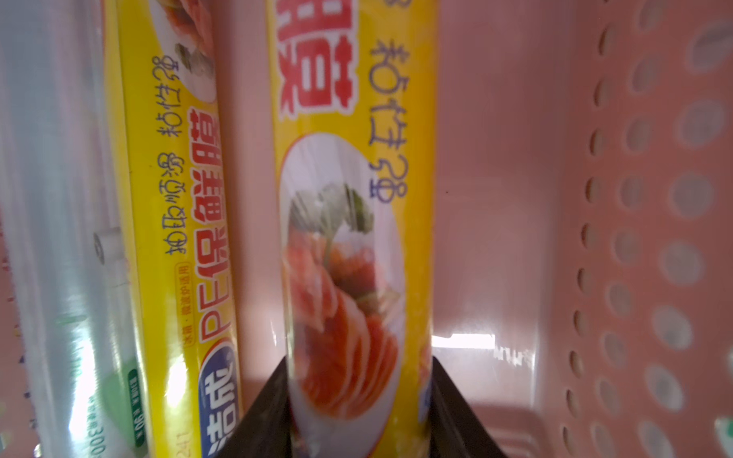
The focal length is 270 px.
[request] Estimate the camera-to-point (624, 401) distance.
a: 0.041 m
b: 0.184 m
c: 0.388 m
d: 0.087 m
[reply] d
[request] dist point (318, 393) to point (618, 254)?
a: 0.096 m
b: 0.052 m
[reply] a
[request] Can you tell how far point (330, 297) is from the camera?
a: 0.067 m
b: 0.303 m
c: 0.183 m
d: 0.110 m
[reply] a
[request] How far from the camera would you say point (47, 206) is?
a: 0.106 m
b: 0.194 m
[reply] a
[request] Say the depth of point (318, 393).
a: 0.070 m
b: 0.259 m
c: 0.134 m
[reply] a
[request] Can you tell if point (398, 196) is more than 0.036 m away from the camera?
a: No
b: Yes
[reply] b
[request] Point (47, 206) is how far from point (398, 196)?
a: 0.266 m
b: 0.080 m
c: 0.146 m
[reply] c
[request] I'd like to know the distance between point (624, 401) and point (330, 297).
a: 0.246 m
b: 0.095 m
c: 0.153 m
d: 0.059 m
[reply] b
